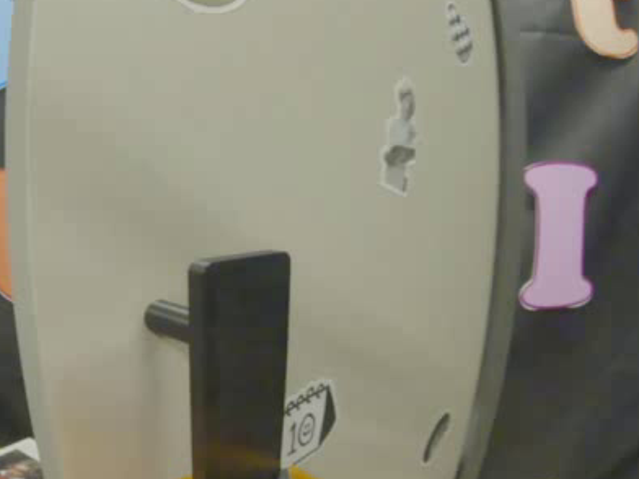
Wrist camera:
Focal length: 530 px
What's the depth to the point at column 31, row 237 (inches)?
4.2 inches, roughly.
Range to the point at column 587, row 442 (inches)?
Roughly 38.5 inches.
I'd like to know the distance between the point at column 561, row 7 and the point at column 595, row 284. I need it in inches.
Around 24.5 inches.
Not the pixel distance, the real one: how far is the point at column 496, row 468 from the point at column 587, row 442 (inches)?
My estimate is 8.8 inches.
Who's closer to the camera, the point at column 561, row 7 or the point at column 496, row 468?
The point at column 561, row 7 sits closer.
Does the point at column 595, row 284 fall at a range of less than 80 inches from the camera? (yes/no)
yes
